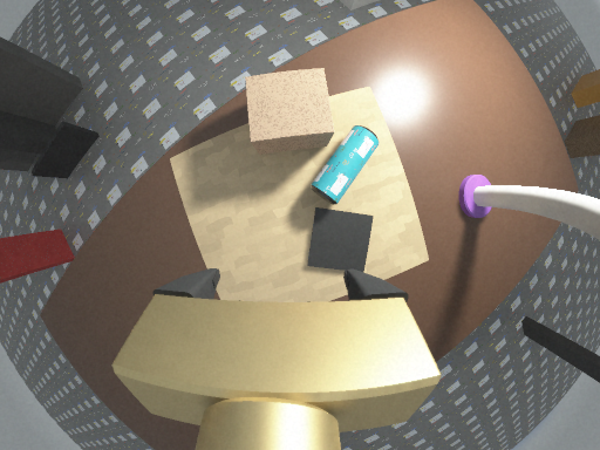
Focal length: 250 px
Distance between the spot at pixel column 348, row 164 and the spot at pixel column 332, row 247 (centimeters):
14.5
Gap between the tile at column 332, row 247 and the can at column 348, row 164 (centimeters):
1.1
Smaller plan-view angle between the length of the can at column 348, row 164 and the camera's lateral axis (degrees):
54
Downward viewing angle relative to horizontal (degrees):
85
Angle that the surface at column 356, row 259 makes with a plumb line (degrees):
90
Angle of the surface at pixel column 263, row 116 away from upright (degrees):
90
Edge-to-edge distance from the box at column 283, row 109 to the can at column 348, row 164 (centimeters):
1.6
